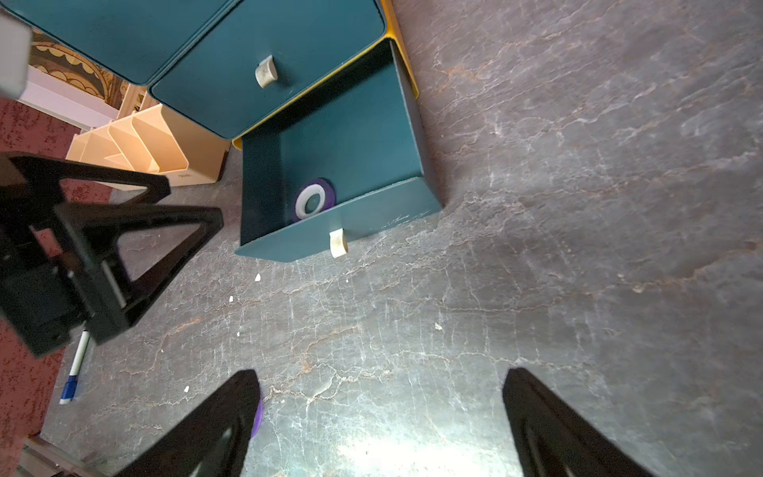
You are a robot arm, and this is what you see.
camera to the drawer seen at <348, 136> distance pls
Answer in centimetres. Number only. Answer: 29.9
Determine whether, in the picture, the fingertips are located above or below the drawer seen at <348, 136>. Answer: below
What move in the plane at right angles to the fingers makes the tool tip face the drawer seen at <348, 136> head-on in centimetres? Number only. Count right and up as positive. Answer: [-3.4, 4.5]
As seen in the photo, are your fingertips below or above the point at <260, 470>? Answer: above
